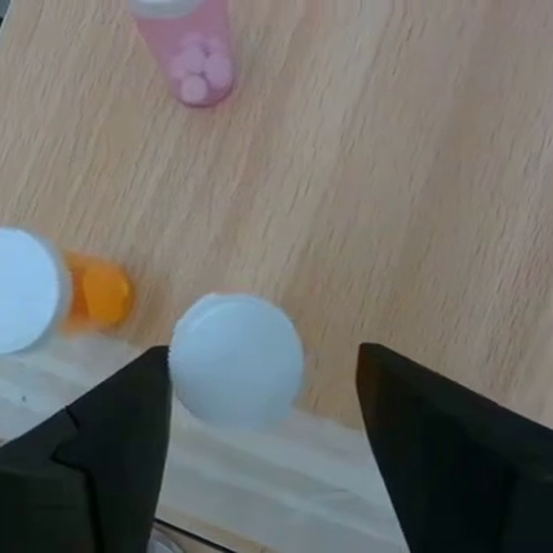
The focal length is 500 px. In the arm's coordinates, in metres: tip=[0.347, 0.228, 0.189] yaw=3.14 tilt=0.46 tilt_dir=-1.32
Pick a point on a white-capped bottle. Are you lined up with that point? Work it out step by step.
White-capped bottle: pixel (235, 358)
Where the gripper would land: (264, 367)
Error right in the picture ≈ -0.005 m
Error up in the picture ≈ 0.003 m
Picture right, in the arm's axes = (cos(yaw), sin(yaw)) = (cos(3.14), sin(3.14)) = (-1.000, 0.002)
Picture up, in the arm's axes = (-sin(yaw), cos(yaw)) = (-0.002, -1.000)
Move = error right × picture right + error up × picture up = -0.005 × (-1.000, 0.002) + 0.003 × (-0.002, -1.000) = (0.005, -0.003) m
Goal = tip + move = (0.347, 0.228) + (0.005, -0.003) = (0.352, 0.225) m
Distance to move = √(0.005² + (-0.003)²) = 0.006 m
Lined up (within 0.02 m)? 0.006 < 0.02, so yes
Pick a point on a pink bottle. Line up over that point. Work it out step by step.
Pink bottle: pixel (192, 45)
Where the gripper would land: (264, 367)
Error right in the picture ≈ -0.018 m
Error up in the picture ≈ 0.082 m
Picture right, in the arm's axes = (cos(yaw), sin(yaw)) = (cos(3.14), sin(3.14)) = (-1.000, 0.002)
Picture up, in the arm's axes = (-sin(yaw), cos(yaw)) = (-0.002, -1.000)
Move = error right × picture right + error up × picture up = -0.018 × (-1.000, 0.002) + 0.082 × (-0.002, -1.000) = (0.018, -0.082) m
Goal = tip + move = (0.347, 0.228) + (0.018, -0.082) = (0.365, 0.146) m
Distance to move = √(0.018² + (-0.082)²) = 0.084 m
Already lined up (within 0.02 m)? 0.084 ≥ 0.02, so no
